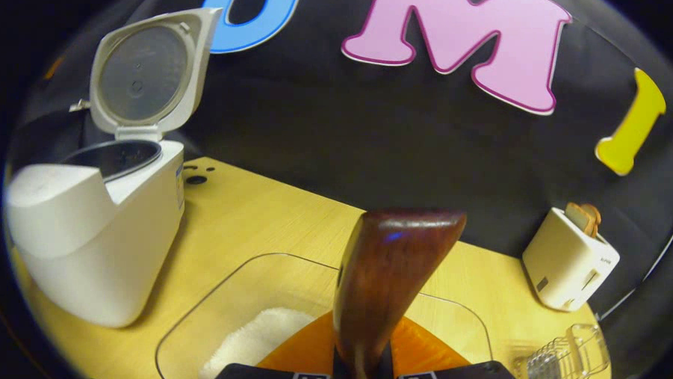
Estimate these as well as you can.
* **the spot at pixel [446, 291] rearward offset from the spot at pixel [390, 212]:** 23 centimetres
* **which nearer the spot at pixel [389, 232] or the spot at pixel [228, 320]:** the spot at pixel [389, 232]
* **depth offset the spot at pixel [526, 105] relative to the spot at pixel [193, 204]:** -17 centimetres
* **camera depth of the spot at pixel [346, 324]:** 7 centimetres
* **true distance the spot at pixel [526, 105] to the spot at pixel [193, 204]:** 63 centimetres
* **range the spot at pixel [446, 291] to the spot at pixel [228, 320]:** 30 centimetres
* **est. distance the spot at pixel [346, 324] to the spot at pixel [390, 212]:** 5 centimetres
